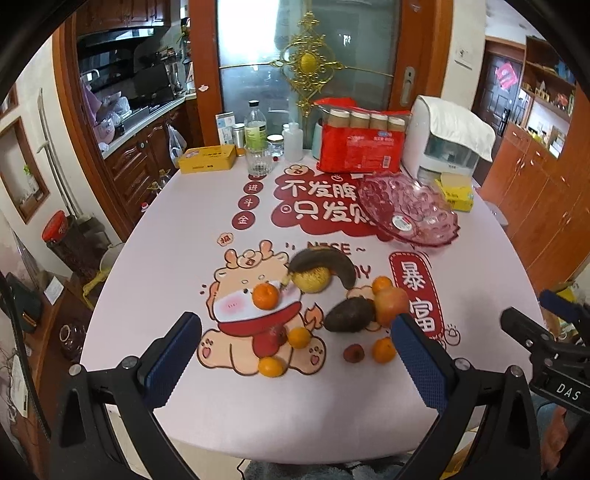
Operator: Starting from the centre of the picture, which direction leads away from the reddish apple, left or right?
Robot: Left
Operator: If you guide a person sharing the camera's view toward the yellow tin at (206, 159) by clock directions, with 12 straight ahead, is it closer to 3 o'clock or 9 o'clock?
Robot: 9 o'clock
